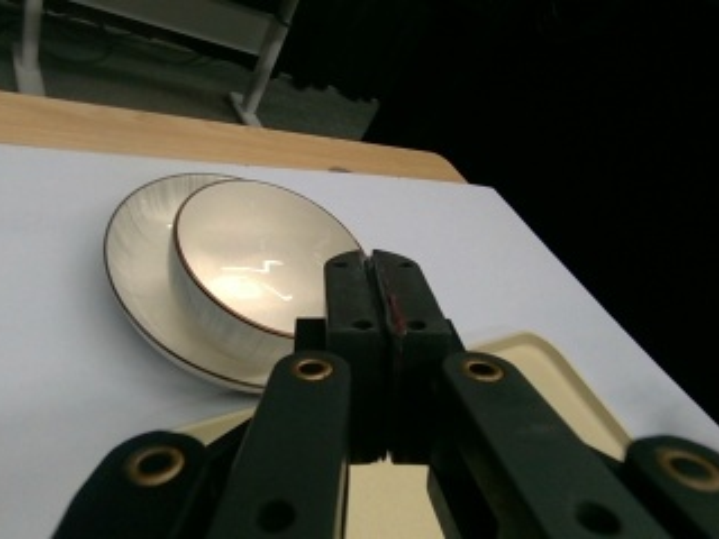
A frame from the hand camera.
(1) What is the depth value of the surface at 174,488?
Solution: Estimated at 5.1 cm.
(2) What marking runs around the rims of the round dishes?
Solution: A thin dark brown line
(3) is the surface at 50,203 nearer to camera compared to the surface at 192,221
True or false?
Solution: false
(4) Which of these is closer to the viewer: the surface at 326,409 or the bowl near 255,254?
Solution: Going with the surface at 326,409.
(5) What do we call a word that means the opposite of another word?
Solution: A word that means the opposite of another is called an antonym.
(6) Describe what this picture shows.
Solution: A dark robot gripper reaches over a white-topped table where a cream bowl sits on a matching plate, with a pale yellow tray partly hidden beneath the gripper.
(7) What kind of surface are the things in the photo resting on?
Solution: A white-covered table with a wooden edge
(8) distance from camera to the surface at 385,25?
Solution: Its depth is about 188.8 cm.
